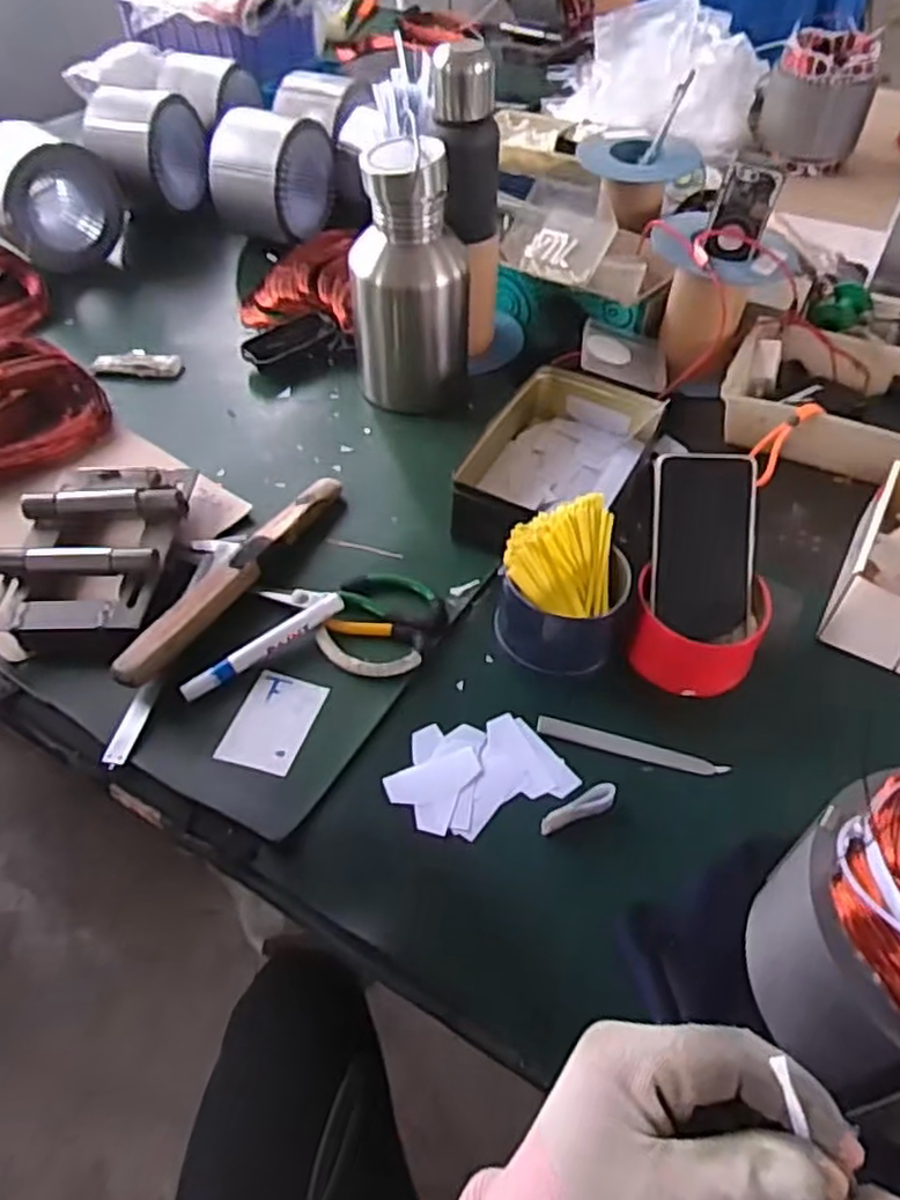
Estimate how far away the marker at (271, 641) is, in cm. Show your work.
Edge pixels: (183, 698), (341, 598)
True size parallel to the image plane: about 14.8 cm
Size in pixels = sqrt((341 - 183)^2 + (698 - 598)^2) = 187 px
Focal length: about 780 px
Depth = focal length * true size / size in pixels = 780 * 14.8 / 187 = 61.7 cm
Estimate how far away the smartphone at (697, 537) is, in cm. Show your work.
Edge pixels: (706, 454), (700, 641)
True size parallel to the image plane: about 14.7 cm
Size in pixels = sqrt((706 - 700)^2 + (641 - 454)^2) = 187 px
Depth = focal length * true size / size in pixels = 780 * 14.7 / 187 = 61.3 cm
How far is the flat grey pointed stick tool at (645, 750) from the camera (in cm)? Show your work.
Edge pixels: (536, 722), (726, 774)
True size parallel to the image plane: about 14.6 cm
Size in pixels = sqrt((726 - 536)^2 + (774 - 722)^2) = 197 px
Depth = focal length * true size / size in pixels = 780 * 14.6 / 197 = 57.8 cm
